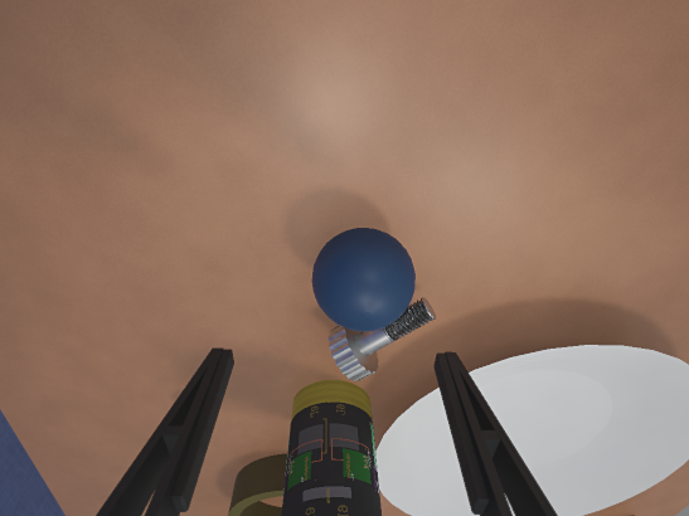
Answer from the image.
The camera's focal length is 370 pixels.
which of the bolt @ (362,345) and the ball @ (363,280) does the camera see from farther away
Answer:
I think the bolt.
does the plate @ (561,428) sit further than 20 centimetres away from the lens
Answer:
Yes
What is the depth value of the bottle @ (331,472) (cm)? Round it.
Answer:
Close to 18 centimetres.
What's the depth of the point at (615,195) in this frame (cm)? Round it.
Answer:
I'd say 16 centimetres.
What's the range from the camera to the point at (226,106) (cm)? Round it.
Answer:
Roughly 14 centimetres.
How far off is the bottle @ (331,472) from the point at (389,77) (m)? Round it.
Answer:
Roughly 0.18 metres.
